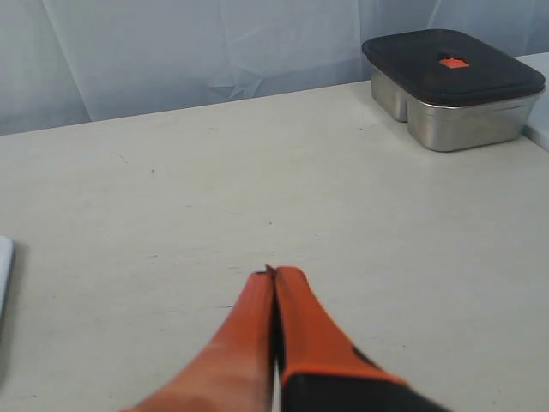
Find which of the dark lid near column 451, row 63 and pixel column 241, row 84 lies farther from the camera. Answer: Pixel column 241, row 84
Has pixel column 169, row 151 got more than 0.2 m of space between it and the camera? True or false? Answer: True
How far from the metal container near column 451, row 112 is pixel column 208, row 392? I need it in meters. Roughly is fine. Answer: 0.44 m
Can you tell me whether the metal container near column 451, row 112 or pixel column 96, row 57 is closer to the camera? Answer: The metal container near column 451, row 112
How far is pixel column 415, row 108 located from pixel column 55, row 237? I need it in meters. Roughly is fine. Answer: 0.41 m
